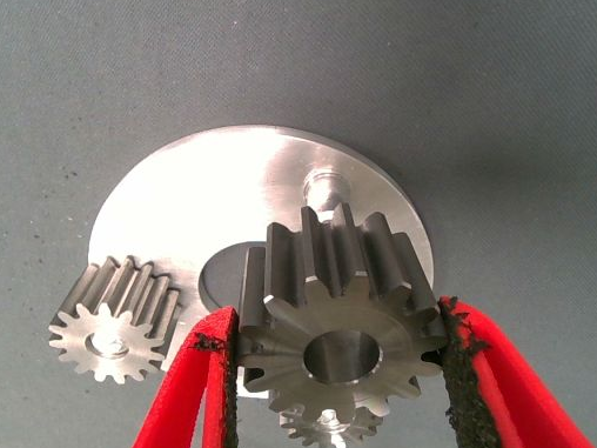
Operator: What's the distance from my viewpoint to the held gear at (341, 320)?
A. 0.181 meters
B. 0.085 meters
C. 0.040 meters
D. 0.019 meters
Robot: B
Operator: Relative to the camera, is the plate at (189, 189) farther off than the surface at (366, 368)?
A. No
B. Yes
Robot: B
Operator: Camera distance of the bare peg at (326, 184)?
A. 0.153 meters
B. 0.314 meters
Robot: A
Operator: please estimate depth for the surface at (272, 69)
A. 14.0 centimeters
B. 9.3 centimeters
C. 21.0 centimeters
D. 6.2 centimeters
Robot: A
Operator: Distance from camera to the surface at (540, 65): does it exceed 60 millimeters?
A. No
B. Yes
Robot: B
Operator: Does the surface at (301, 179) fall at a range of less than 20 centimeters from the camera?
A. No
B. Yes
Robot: B
